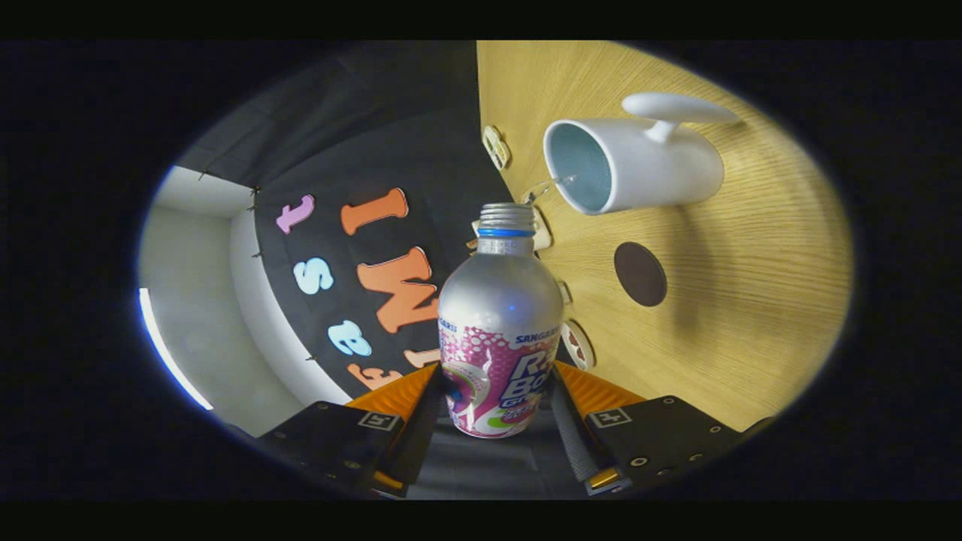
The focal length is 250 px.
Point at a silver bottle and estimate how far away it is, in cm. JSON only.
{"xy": [502, 305], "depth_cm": 9.7}
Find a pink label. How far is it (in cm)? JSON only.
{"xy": [496, 365], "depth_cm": 10.3}
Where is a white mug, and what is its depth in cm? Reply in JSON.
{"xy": [636, 162], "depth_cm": 7.1}
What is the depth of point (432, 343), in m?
1.009
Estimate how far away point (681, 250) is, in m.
0.154
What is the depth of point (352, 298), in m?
0.929
